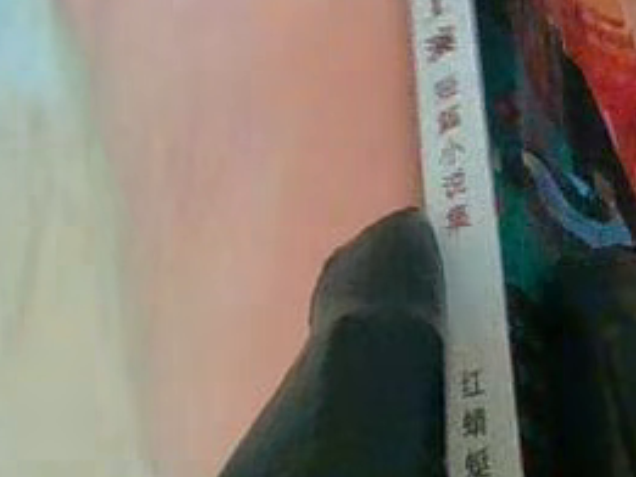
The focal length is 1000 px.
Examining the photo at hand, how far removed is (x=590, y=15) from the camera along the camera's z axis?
12.9 centimetres

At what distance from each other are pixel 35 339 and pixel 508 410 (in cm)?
23.7

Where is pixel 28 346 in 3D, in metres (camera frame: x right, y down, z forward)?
(-0.082, 0.031, 0.294)

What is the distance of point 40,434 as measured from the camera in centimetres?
27.6

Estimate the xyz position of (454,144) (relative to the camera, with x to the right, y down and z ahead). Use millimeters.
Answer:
(13, -9, 94)

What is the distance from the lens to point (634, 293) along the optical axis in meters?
0.079

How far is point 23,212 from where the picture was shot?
32.6 centimetres

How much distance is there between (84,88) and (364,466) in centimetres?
32.0

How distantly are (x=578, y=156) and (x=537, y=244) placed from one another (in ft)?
0.080

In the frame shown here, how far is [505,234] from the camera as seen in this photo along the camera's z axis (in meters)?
0.089

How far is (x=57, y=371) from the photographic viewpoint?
288mm

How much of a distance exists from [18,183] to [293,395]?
0.919 ft

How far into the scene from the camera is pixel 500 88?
100 mm

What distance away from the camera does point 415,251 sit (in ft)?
0.282

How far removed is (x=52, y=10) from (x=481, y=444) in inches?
13.93

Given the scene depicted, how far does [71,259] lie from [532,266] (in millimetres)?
241

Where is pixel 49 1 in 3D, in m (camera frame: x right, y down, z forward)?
(-0.105, -0.094, 0.399)

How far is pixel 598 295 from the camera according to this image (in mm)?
80
